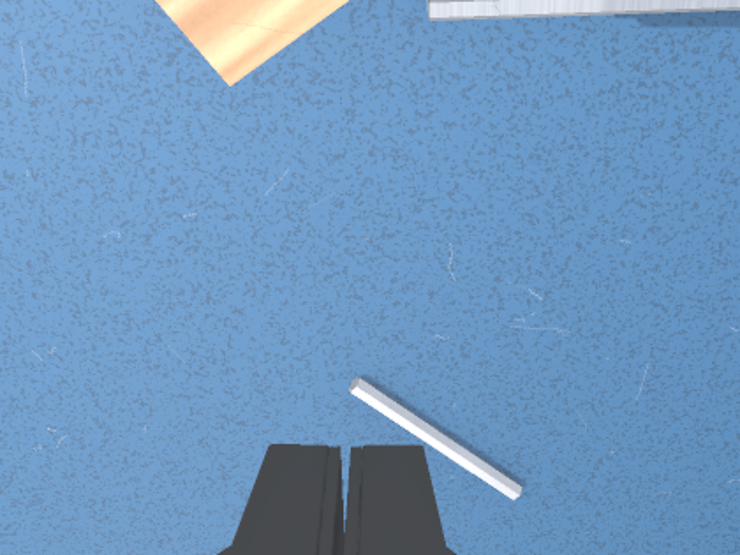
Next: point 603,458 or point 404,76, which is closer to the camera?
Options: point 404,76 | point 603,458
point 404,76
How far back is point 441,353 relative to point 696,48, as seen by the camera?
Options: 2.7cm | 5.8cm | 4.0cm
5.8cm
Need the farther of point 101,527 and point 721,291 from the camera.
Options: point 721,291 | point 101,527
point 101,527
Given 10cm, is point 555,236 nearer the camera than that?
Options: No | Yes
No
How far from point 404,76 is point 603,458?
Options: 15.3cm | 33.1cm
15.3cm
